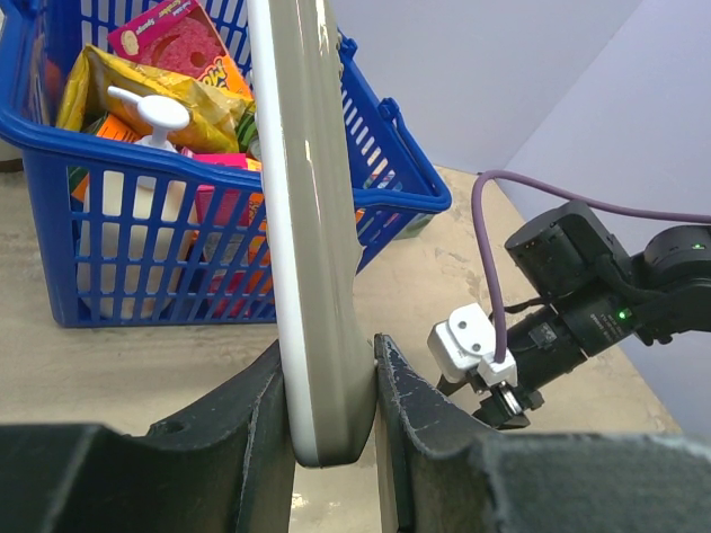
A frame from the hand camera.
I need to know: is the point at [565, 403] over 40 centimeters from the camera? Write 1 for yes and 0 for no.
1
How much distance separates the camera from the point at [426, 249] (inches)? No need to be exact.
26 inches from the camera.
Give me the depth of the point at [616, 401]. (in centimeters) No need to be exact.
64 centimeters, roughly.
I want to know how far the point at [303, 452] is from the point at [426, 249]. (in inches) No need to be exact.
Just about 23 inches.
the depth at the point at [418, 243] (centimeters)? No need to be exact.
Somewhere near 67 centimeters.
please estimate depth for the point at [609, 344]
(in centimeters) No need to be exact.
Approximately 35 centimeters.
